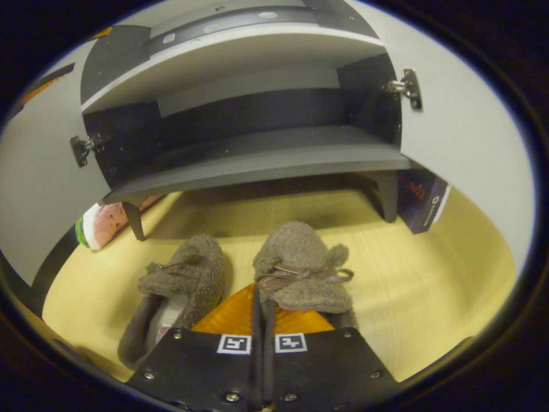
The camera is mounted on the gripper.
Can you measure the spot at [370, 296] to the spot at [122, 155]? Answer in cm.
That's roughly 47.8 centimeters.
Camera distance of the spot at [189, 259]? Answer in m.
The depth is 0.165 meters.
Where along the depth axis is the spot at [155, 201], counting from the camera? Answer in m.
It's 0.423 meters away.
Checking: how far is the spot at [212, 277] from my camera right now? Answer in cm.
Its depth is about 16.3 centimeters.
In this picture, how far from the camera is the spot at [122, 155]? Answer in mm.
The depth is 256 millimeters.
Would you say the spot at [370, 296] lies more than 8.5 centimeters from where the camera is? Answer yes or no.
yes
